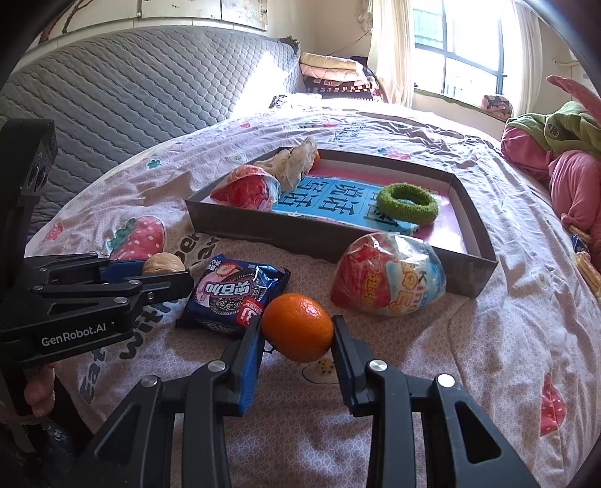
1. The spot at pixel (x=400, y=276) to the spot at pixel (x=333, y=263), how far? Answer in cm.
7.6 centimetres
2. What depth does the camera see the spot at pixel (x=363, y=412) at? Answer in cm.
6.2 centimetres
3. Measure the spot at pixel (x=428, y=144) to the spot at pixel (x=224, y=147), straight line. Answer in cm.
53.4 centimetres
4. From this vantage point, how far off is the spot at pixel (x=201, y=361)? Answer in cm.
12.8 centimetres
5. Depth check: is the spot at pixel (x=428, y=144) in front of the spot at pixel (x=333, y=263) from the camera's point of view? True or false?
False
